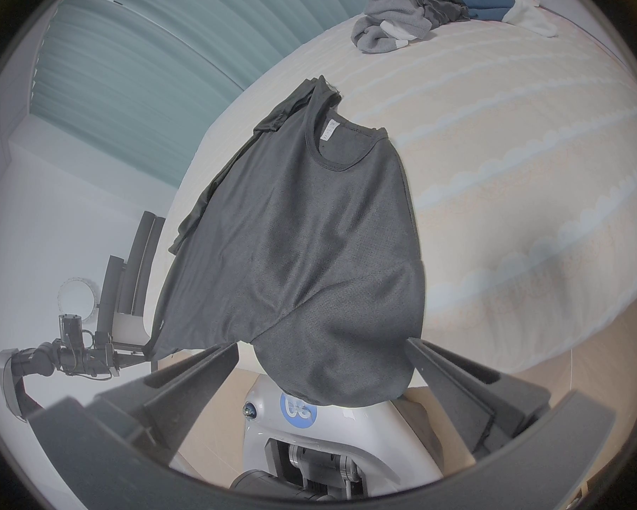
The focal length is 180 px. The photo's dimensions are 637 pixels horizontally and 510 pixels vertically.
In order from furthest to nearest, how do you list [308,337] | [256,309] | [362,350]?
[256,309], [308,337], [362,350]

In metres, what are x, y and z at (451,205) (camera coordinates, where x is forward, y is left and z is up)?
(0.119, -0.102, 0.038)

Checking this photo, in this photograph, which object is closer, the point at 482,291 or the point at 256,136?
the point at 482,291

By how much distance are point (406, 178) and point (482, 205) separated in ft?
0.218

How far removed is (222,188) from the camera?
36.8 centimetres

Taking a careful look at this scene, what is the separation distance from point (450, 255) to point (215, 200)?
0.435m

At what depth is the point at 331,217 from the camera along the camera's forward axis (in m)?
0.170

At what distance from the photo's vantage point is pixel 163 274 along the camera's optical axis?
0.496m

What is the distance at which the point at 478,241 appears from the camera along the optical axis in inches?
4.03

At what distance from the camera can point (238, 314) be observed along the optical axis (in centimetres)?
20.2

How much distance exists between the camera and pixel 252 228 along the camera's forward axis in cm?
24.2

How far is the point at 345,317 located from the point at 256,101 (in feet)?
2.492

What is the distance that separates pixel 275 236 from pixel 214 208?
0.252 metres

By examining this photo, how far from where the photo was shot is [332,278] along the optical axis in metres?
0.149

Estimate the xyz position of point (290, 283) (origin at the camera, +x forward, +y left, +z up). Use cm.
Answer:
(17.3, 2.7, -2.8)

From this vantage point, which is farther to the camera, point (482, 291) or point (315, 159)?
point (315, 159)

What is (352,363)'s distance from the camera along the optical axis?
126 mm

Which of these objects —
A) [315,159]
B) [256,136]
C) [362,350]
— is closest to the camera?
[362,350]

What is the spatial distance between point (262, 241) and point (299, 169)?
0.101 metres

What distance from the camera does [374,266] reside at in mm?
134

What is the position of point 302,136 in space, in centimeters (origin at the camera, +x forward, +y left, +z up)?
(22.7, 2.2, 16.5)

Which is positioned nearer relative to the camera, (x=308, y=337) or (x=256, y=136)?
(x=308, y=337)

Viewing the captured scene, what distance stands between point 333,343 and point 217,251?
245mm
